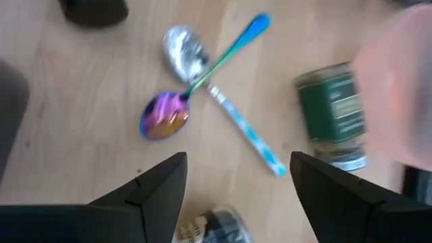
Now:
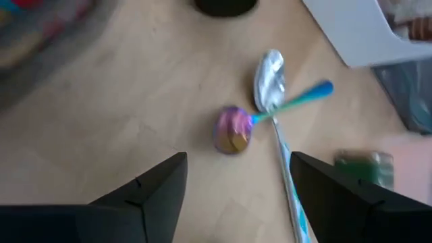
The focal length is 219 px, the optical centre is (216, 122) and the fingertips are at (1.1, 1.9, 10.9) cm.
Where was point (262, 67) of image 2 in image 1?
[168, 50]
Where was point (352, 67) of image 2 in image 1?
out of view
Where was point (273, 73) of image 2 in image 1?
[181, 48]
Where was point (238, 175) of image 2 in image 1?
[192, 144]
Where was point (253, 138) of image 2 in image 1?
[193, 109]
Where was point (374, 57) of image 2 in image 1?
out of view
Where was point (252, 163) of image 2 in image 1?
[202, 130]
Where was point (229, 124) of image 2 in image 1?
[160, 113]
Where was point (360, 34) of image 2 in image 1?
out of view
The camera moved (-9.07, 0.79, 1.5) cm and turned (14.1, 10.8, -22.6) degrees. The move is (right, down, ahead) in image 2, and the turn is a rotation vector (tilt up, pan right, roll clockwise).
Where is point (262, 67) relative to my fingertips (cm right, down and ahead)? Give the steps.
Match in image 1: (168, 50)
Lens distortion: small
With the camera's turn undone = (168, 50) rotated by (-14.1, -10.8, 22.6) degrees = (149, 83)
Parallax in x = 149 − 262 = -113 px
Pixels from centre = 149 − 216 = -67 px
Depth = (focal length × move right − pixels from centre × move ahead) / parallax = (219 × (-9.07) − (-67) × 1.5) / (-113) = (-1986.33 − (-100.5)) / (-113) = -1885.83 / (-113) = 16.7 cm
Right of the camera = (x − centre x) × depth / focal length = (262 − 216) × 16.7 / 219 = 3.5 cm
Down from the camera = (y − centre y) × depth / focal length = (67 − 122) × 16.7 / 219 = -4.2 cm
Offset = (right, down, depth) − fingertips = (3.5, -4.2, 16.7) − (1.1, 1.9, 10.9) = (2.4, -6.1, 5.8) cm
Would closing now pinch that exact spot? no
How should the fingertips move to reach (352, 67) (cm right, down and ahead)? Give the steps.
Match in image 1: out of view, so can't triangulate
Estimated depth ≈ 24.9 cm
Right of the camera ≈ 15.7 cm
Down from the camera ≈ -6.4 cm
Offset = (right, down, depth) − fingertips = (15.7, -6.4, 24.9) − (1.1, 1.9, 10.9) = (14.6, -8.3, 14.0) cm
Would closing now pinch that exact spot? no
